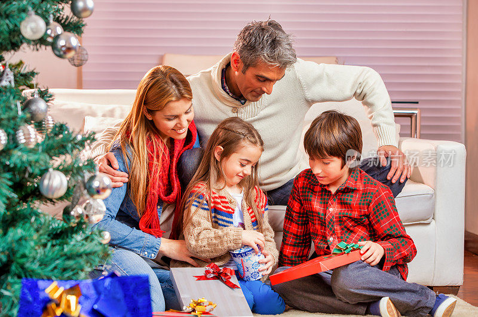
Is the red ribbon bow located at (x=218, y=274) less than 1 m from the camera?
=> no
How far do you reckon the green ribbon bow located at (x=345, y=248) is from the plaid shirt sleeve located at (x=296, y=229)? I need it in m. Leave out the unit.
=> 0.27
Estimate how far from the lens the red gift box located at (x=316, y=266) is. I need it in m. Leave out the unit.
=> 2.12
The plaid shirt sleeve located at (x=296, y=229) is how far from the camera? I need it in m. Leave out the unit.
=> 2.40
